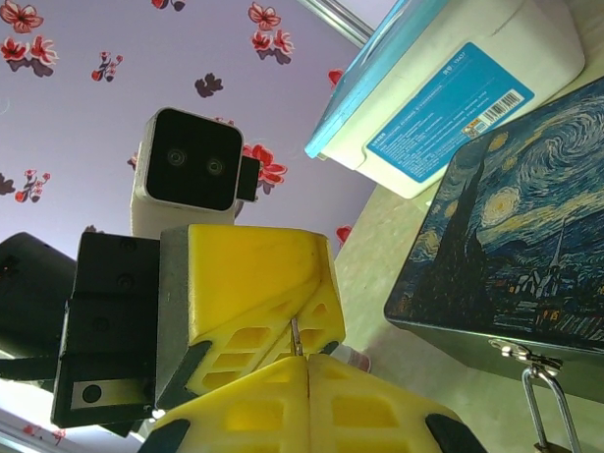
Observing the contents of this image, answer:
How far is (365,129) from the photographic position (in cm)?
50.3

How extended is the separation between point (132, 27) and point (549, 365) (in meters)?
0.860

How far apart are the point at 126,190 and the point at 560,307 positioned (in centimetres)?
72.6

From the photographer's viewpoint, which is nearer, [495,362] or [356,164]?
[495,362]

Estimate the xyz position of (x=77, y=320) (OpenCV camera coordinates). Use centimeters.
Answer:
(-7.9, 3.3, 13.2)

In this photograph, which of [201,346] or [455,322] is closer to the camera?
[201,346]

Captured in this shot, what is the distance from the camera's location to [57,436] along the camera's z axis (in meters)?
0.668

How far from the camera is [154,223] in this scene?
0.172 metres

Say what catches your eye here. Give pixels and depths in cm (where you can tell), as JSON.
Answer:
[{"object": "painted box", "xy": [494, 244], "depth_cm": 23.8}, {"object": "slim dark-grey metal key", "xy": [297, 339], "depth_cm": 10.6}, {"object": "small brass padlock", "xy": [553, 451]}]

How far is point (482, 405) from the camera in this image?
0.283m

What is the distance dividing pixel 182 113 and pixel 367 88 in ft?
1.065

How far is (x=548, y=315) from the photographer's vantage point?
0.581ft

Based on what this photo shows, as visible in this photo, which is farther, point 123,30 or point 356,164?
point 123,30

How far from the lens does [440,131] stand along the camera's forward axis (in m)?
0.480

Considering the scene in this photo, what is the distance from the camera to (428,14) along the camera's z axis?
1.216ft

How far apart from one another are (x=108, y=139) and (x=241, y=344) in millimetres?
741

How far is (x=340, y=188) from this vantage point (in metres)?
0.846

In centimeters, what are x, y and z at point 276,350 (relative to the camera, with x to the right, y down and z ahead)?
(-0.8, 3.6, 11.2)
